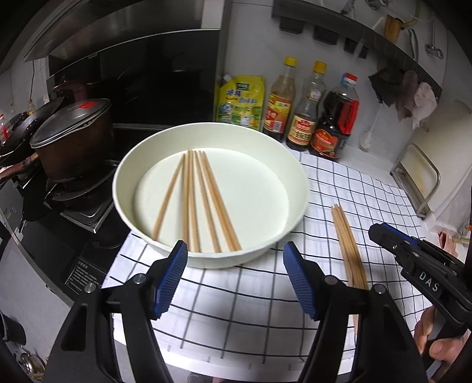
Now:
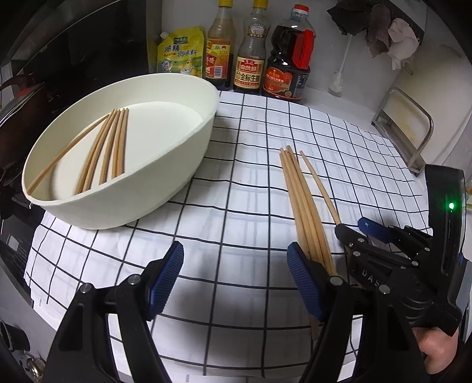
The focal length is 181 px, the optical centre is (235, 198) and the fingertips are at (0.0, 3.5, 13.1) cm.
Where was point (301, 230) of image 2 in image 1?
[348, 268]
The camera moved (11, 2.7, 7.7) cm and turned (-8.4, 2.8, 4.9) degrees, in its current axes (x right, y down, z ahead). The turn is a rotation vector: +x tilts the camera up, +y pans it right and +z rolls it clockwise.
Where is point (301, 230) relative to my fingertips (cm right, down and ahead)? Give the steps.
Match in image 1: (348, 268)
Lens distortion: too large to triangulate
Depth by eye ≈ 18.6 cm
Right of the camera ≈ 7.1 cm
Down from the camera ≈ 3.6 cm
From the fingertips = (right, down, depth) − fingertips = (7.1, 3.6, 18.6) − (0.0, 3.5, 13.1) = (7.1, 0.1, 5.5) cm
Between the fingers? no
